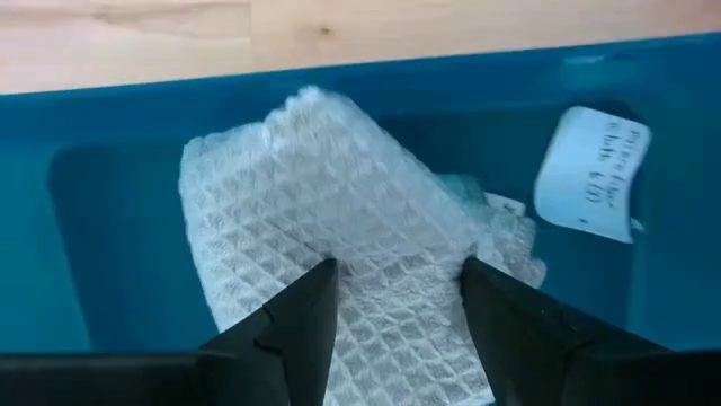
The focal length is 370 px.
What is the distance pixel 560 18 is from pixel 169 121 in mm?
144

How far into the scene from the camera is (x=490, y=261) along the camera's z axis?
10.9 centimetres

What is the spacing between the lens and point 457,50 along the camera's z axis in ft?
0.420

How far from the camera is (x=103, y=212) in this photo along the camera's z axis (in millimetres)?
145

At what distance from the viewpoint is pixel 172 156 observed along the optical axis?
13.9 cm

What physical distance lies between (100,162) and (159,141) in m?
0.027

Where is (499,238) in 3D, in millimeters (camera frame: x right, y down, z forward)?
(43, 10, 115)

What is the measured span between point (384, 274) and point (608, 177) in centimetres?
9.3

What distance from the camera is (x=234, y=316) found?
0.112m

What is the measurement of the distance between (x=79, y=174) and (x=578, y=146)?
19.1 centimetres

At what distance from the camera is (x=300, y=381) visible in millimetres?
67

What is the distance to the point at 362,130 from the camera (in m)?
0.102

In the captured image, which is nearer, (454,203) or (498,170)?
(454,203)

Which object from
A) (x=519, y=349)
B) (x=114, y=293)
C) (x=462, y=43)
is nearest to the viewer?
(x=519, y=349)

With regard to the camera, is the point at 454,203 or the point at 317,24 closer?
the point at 454,203

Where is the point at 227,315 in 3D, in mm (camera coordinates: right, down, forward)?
(-42, 34, 113)

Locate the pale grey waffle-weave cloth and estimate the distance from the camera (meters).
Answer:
[327,214], 0.107 meters

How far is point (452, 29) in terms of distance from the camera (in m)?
0.127
